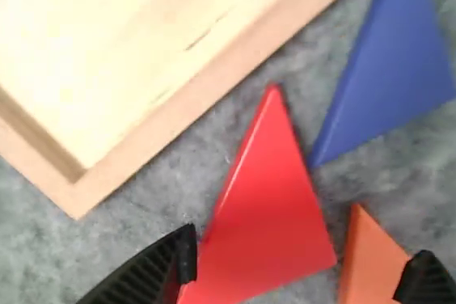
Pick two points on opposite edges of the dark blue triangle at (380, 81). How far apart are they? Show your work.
Physical size ≈ 3.1 cm
Endpoints: (345, 67), (437, 104)
Apparent size = √((437 − 345)² + (104 − 67)²) = 99 px
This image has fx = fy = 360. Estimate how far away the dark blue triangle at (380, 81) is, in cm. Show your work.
Depth = focal length × physical size ÷ apparent size = 360 × 3.1 ÷ 99 = 11.3 cm
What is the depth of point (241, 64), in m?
0.106
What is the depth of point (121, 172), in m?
0.115
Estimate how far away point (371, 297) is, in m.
0.139
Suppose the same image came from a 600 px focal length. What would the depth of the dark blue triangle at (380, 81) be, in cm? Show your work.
Depth = focal length × physical size ÷ apparent size = 600 × 3.1 ÷ 99 = 18.8 cm
